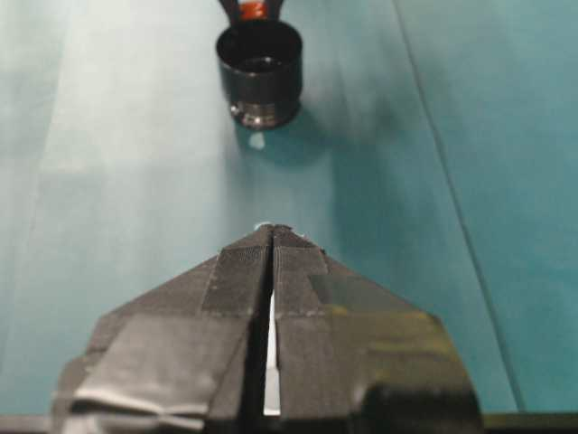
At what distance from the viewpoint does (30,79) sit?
546 millimetres

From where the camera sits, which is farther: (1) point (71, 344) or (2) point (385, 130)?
(2) point (385, 130)

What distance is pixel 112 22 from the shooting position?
593 millimetres

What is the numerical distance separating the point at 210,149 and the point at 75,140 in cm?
12.4

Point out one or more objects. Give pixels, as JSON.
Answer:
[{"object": "holder", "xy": [259, 73]}]

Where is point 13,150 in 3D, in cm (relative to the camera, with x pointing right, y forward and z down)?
(-25.2, 49.3, -8.2)

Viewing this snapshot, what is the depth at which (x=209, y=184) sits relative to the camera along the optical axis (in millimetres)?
464

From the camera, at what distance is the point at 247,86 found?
1.453ft

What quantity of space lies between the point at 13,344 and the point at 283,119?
0.904 ft

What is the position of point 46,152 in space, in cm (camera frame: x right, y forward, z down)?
(-22.2, 49.1, -8.0)

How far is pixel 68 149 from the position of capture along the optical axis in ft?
1.611

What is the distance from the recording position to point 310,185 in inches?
18.12

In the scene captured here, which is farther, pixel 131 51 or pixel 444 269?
pixel 131 51

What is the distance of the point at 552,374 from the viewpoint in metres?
0.367

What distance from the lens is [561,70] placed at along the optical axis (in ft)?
1.740

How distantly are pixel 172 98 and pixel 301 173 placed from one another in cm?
15.3

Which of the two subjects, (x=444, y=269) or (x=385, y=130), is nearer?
(x=444, y=269)

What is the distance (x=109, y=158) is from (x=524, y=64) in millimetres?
394
